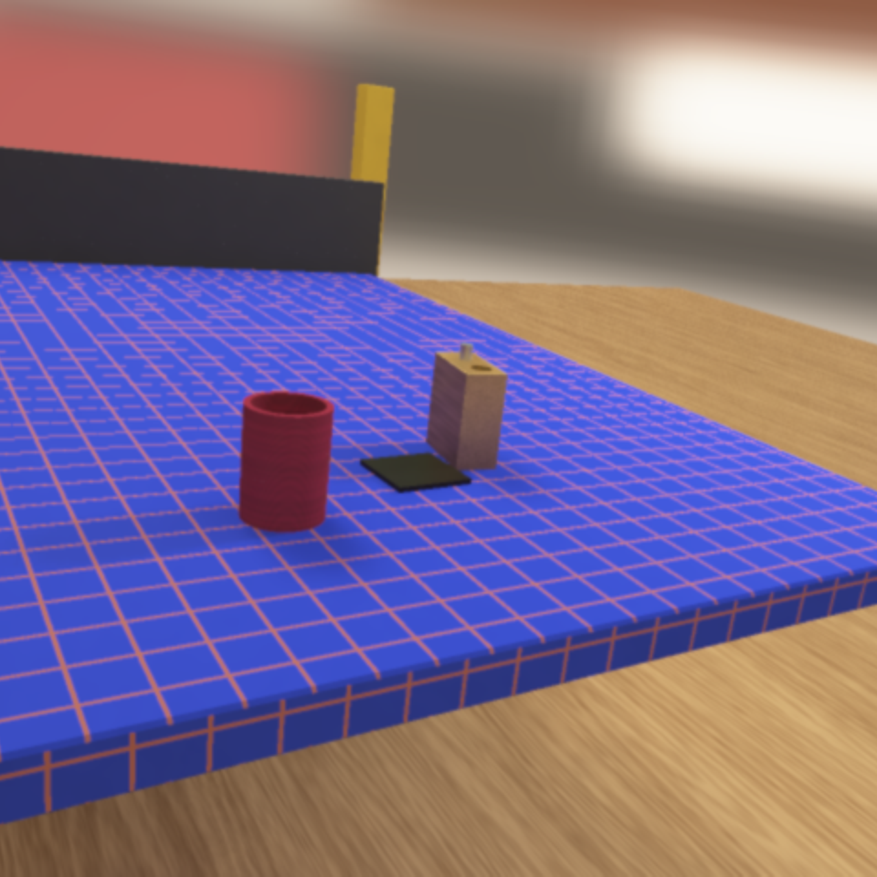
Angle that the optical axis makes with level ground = 18°
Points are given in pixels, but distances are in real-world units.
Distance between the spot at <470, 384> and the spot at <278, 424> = 17.2 centimetres
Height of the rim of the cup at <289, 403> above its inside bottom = 6.2 centimetres
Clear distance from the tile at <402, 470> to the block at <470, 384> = 0.4 centimetres
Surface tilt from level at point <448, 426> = 90°
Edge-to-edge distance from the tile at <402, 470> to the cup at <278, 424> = 6.0 centimetres
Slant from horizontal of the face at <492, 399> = 90°
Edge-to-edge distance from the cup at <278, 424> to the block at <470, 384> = 12.4 centimetres
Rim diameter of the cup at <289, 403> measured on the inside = 4.2 centimetres
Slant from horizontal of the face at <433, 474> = 1°
